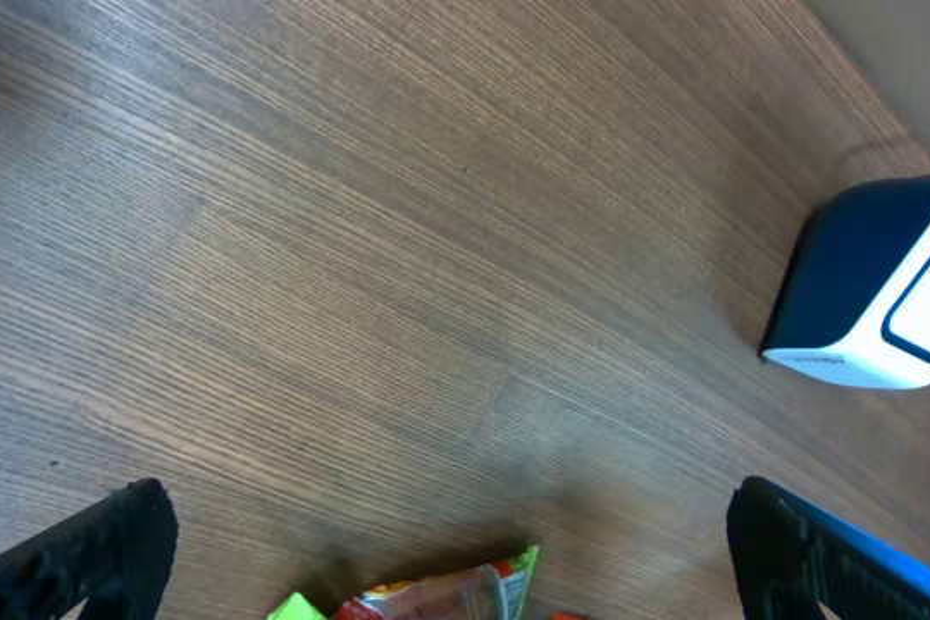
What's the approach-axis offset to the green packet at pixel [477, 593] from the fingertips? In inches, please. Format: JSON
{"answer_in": 4.4}
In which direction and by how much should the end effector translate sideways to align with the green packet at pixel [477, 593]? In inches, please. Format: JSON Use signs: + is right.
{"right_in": 0.5}
